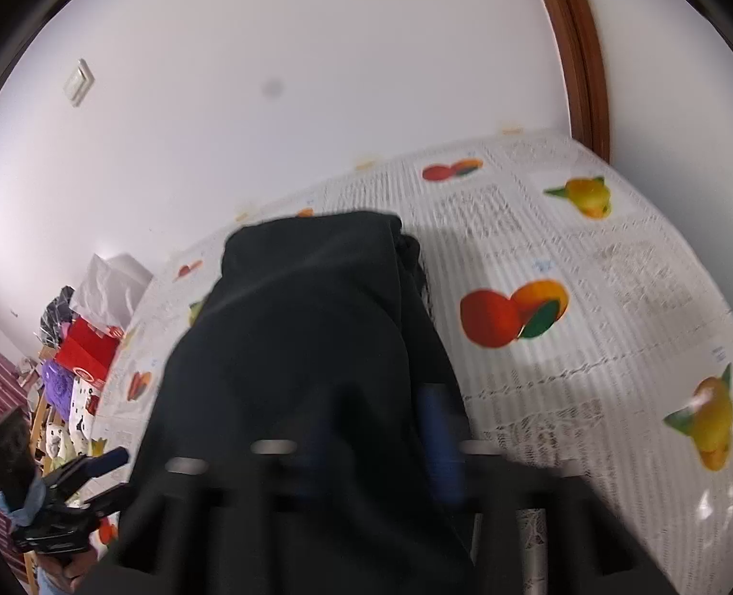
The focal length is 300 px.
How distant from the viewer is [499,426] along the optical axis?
0.15 metres

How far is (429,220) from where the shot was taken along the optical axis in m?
0.30

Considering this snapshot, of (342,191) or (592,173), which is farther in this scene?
(342,191)

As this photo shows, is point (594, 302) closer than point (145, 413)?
Yes

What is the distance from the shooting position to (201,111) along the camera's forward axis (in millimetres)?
369

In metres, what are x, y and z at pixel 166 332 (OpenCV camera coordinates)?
(-0.306, 0.049, 0.376)

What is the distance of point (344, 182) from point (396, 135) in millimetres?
113

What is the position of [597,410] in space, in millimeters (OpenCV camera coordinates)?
(137, 65, 126)

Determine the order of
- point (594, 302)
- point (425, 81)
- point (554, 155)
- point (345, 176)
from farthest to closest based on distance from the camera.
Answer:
point (345, 176)
point (425, 81)
point (554, 155)
point (594, 302)

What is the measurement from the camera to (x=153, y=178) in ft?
1.45

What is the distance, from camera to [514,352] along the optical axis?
0.581ft

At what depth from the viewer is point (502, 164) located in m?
0.33

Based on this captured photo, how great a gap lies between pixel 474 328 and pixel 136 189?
2.172ft

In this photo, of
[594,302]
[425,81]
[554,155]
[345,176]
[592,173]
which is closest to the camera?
[594,302]

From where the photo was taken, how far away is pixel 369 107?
15.31 inches

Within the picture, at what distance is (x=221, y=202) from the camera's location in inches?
19.60

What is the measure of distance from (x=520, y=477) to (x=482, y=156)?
1.337 ft

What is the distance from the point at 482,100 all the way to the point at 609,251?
0.32 meters

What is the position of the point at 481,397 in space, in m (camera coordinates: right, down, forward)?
(0.071, 0.061, 0.167)

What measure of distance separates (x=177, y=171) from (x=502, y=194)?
0.54 m

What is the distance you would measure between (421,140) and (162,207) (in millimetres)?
517

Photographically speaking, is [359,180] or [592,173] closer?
[592,173]

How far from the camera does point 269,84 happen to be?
35.4 centimetres
